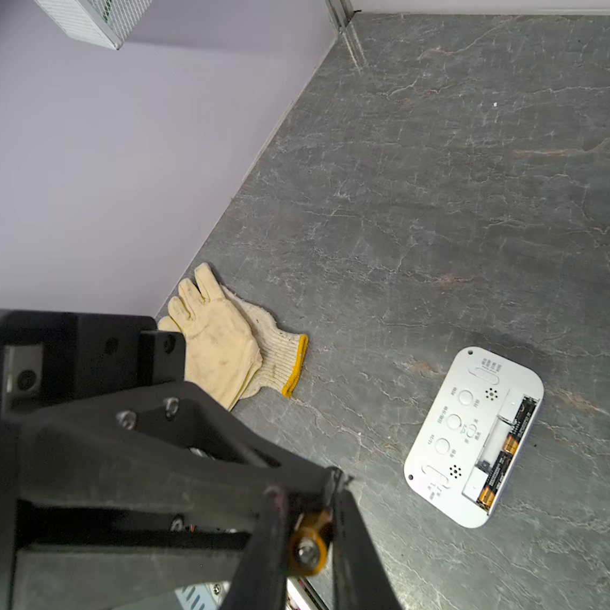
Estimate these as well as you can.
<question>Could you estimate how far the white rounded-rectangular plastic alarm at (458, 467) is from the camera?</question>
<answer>Roughly 30.9 cm</answer>
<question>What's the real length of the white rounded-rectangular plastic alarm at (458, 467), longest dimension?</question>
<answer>Roughly 13.4 cm</answer>
